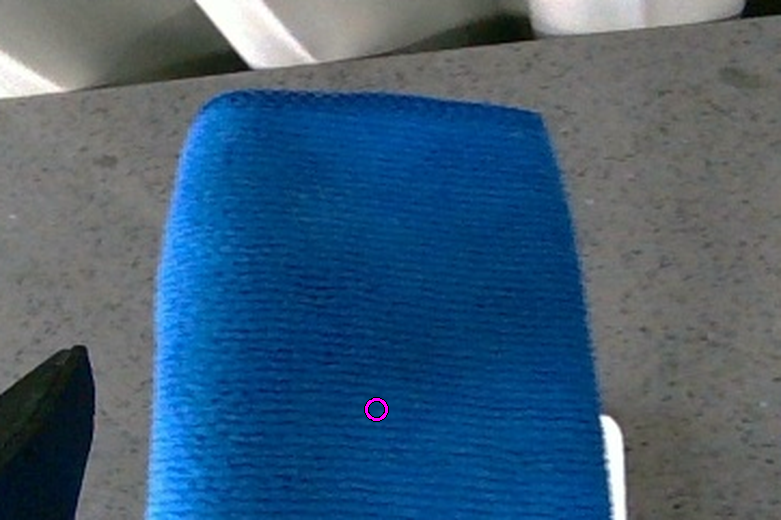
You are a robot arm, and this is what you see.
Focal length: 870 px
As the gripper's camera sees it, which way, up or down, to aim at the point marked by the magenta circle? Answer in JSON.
{"answer": "down"}
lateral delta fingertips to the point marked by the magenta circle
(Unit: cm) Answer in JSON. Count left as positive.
{"left_cm": 0.4}
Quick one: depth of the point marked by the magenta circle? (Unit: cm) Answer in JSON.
{"answer_cm": 16.8}
